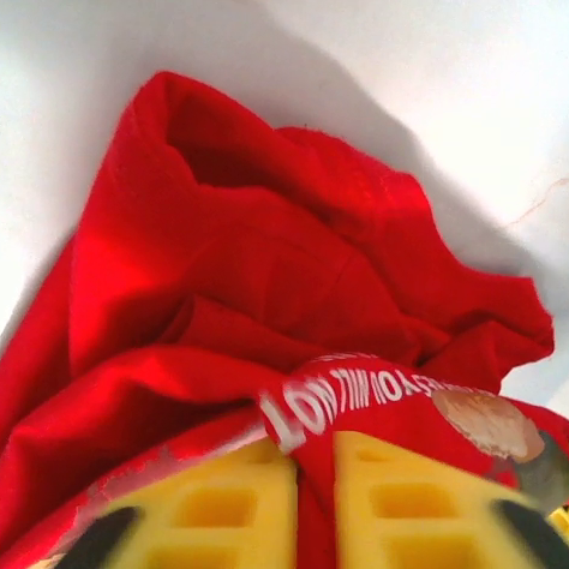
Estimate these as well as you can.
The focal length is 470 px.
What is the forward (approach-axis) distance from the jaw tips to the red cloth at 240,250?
~3.9 centimeters

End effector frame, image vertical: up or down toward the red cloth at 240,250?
Up

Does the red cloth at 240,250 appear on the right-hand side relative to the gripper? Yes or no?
No

